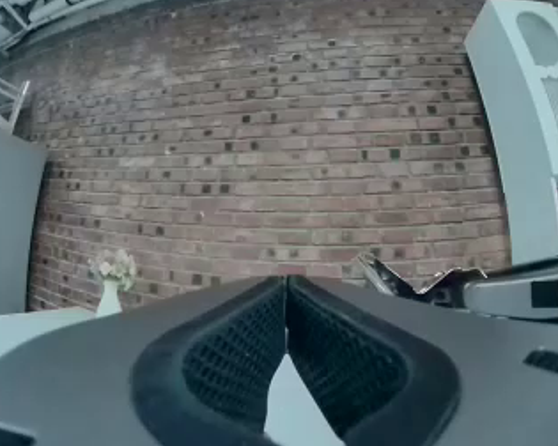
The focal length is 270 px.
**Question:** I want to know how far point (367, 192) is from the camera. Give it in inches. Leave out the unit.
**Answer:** 38.5

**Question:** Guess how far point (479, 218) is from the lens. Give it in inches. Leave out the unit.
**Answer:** 35.2

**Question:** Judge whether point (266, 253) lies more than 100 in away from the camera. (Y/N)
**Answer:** N

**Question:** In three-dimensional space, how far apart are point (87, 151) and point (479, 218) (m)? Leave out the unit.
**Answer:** 1.884

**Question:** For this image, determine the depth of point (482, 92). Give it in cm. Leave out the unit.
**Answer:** 82.7

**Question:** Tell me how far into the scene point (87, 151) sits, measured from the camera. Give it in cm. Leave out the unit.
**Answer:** 125.9

